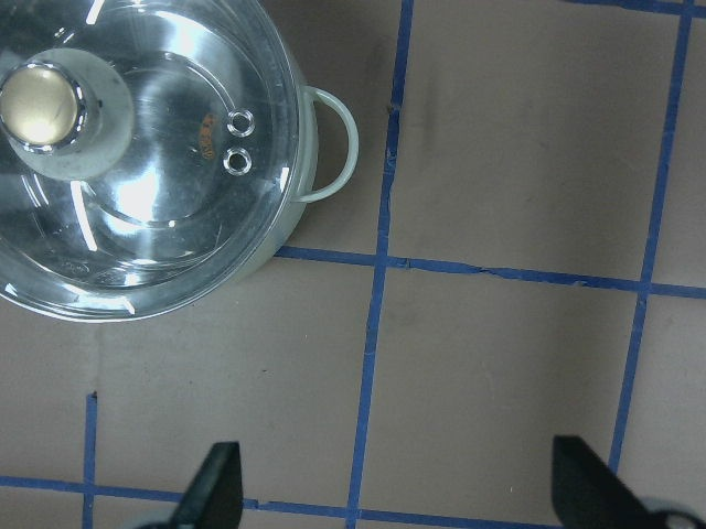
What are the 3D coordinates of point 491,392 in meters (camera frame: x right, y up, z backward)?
(0.123, -0.116, -0.464)

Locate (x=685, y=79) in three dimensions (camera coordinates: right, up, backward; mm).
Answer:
(281, 158, -434)

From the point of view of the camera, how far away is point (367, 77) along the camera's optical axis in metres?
0.432

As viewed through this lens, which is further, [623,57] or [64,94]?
[623,57]

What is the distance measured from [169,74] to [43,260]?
0.517 ft

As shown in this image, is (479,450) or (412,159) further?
(479,450)

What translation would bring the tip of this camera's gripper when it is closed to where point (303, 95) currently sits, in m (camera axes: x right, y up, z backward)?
(-0.043, 0.161, -0.152)

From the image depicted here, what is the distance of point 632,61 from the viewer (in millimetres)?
432

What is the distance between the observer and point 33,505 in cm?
47.4

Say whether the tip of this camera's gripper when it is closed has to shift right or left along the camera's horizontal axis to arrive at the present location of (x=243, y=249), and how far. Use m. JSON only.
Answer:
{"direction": "left", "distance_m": 0.081}

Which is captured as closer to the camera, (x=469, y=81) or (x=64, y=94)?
(x=64, y=94)

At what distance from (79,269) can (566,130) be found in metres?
0.396

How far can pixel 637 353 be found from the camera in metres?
0.461

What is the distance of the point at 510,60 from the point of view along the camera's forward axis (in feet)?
1.416

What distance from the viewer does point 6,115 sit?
24.8 centimetres

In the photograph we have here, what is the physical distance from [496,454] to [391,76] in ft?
1.149

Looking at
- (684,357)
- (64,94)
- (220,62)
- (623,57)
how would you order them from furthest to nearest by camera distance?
(684,357)
(623,57)
(220,62)
(64,94)

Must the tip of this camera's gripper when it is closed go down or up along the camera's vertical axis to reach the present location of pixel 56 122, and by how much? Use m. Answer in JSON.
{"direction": "up", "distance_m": 0.127}

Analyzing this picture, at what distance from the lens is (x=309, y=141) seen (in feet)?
1.051

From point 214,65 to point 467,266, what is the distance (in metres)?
0.260

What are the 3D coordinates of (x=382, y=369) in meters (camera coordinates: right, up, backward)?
(0.024, -0.095, -0.461)

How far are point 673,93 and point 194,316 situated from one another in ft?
1.498

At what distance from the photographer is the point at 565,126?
0.438m

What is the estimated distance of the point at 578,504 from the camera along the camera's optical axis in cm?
12.9

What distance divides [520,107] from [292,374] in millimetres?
305

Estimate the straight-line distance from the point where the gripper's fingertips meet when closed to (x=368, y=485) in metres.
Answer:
0.346

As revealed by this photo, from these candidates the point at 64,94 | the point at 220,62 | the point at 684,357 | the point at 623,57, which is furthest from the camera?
the point at 684,357
